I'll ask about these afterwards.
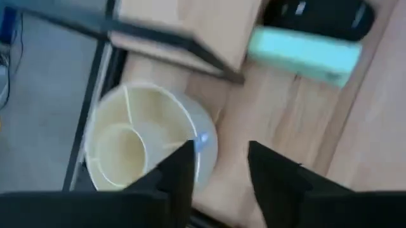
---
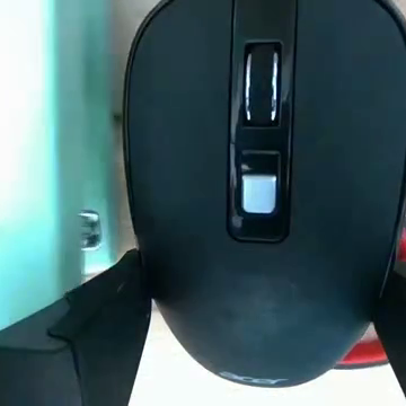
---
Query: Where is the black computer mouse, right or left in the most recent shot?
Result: Right
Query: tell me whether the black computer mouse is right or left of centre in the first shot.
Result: Right
